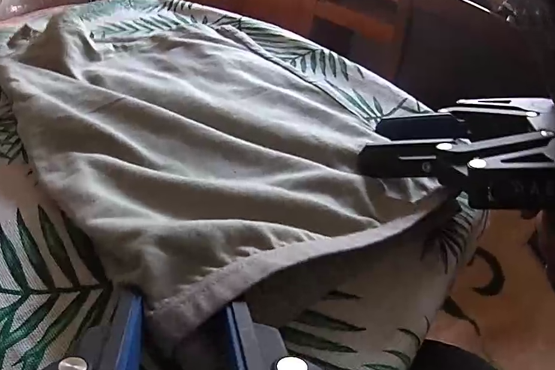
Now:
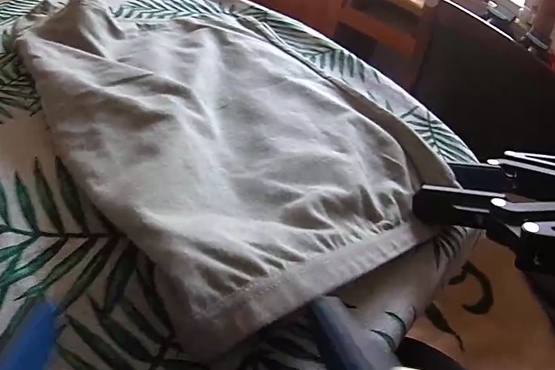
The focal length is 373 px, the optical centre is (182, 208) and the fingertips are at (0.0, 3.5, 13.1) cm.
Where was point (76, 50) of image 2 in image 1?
[54, 73]
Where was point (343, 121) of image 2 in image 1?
[331, 127]
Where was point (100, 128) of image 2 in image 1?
[80, 154]
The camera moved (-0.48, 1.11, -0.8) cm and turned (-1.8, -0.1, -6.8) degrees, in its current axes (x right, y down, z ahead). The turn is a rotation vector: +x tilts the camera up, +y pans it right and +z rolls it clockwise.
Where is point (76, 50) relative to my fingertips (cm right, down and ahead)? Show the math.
Same point in image 1: (54, 73)
Lens distortion: too large to triangulate
Depth ≈ 21.2 cm
Right of the camera ≈ -6.6 cm
Down from the camera ≈ -9.9 cm
From the fingertips = (right, down, depth) − fingertips = (-6.6, -9.9, 21.2) − (0.0, 3.5, 13.1) = (-6.6, -13.4, 8.1) cm
Between the fingers? no
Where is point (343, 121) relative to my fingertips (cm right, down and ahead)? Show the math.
Same point in image 1: (331, 127)
Lens distortion: too large to triangulate
Depth ≈ 21.0 cm
Right of the camera ≈ 9.9 cm
Down from the camera ≈ -5.4 cm
From the fingertips = (right, down, depth) − fingertips = (9.9, -5.4, 21.0) − (0.0, 3.5, 13.1) = (9.9, -8.9, 7.9) cm
Between the fingers? no
